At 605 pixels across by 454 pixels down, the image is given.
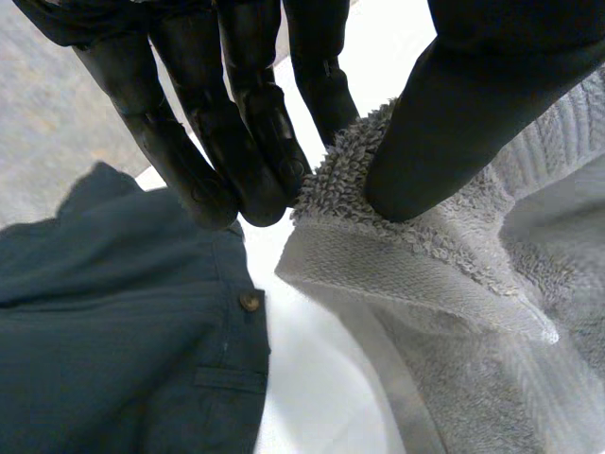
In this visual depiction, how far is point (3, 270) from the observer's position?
0.932 ft

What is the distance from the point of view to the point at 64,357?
222 millimetres

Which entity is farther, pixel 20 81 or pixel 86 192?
pixel 20 81

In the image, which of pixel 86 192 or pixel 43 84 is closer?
pixel 86 192

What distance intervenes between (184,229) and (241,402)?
0.537 ft

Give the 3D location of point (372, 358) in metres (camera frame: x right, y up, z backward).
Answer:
(0.051, -0.094, -0.270)

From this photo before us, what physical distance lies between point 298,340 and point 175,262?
0.126 meters

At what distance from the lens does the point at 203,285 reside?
12.26 inches

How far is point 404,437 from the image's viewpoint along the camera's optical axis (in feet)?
0.758

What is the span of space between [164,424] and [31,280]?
14.3 cm

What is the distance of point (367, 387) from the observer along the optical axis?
0.259 metres

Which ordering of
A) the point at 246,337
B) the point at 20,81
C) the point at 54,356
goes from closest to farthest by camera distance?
1. the point at 54,356
2. the point at 246,337
3. the point at 20,81

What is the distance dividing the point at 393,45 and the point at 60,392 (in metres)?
0.573

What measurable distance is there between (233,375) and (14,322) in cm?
14.8

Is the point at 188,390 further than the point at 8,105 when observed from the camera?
No

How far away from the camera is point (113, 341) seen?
0.781ft

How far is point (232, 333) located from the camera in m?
0.289

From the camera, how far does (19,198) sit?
590mm

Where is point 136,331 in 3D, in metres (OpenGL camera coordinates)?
(-0.112, -0.068, -0.248)

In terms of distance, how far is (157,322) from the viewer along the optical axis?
259 millimetres

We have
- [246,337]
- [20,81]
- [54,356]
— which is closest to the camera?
[54,356]

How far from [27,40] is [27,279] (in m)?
0.409

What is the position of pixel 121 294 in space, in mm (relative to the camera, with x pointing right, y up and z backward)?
(-140, -50, -284)
